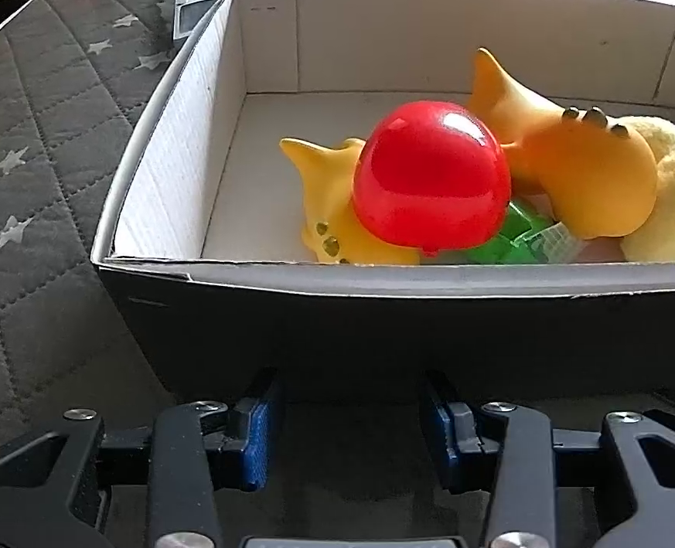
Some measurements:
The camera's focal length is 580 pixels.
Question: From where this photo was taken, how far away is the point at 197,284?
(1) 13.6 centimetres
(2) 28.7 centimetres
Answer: (1)

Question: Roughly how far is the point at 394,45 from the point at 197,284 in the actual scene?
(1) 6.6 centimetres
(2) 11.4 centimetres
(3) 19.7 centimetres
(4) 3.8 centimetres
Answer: (3)

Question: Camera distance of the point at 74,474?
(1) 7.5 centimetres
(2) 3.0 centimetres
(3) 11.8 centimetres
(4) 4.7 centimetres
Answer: (1)

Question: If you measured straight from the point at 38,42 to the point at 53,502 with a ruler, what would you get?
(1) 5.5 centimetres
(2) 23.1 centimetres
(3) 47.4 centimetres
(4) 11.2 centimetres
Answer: (3)

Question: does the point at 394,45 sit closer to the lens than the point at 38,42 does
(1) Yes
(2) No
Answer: (1)

